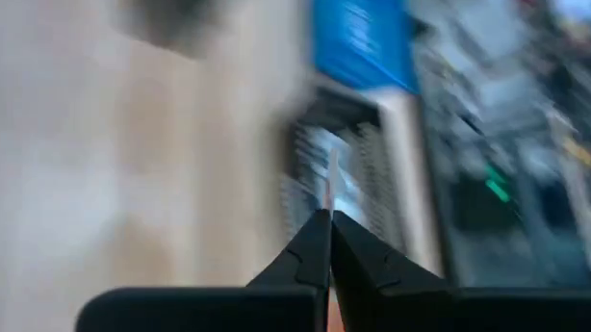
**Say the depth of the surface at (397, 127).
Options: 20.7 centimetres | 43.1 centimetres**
43.1 centimetres

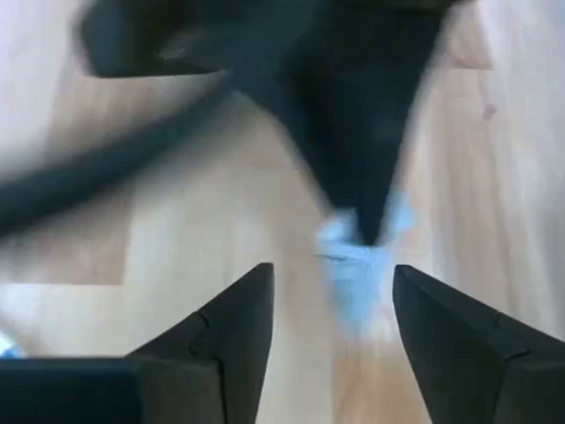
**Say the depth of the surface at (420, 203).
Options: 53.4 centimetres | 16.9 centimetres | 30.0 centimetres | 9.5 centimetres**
16.9 centimetres

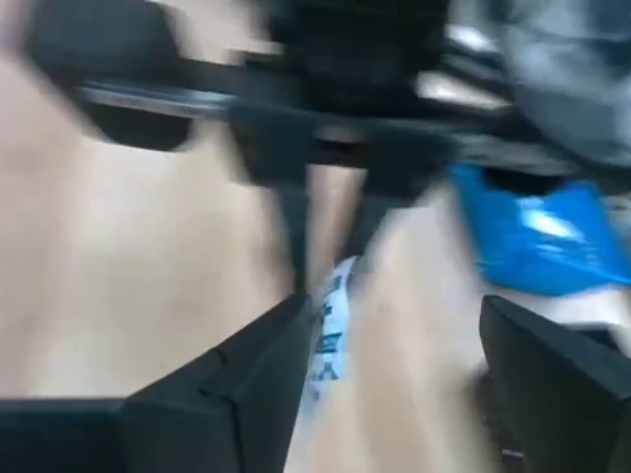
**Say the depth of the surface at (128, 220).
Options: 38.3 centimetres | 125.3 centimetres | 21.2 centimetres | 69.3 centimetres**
21.2 centimetres

